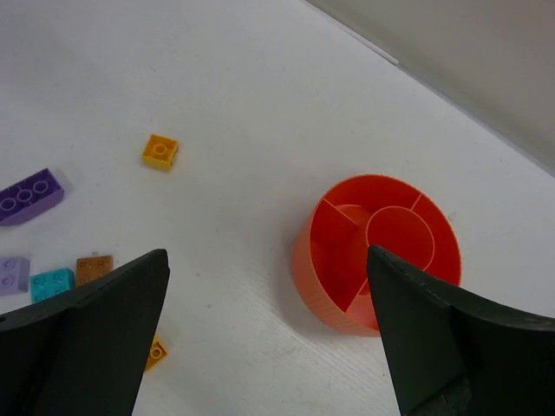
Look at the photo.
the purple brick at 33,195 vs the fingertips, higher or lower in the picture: higher
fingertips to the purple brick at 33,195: 32 centimeters
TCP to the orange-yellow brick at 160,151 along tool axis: 22 centimeters
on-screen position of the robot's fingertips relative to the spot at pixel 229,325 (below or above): above
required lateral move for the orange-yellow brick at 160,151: left
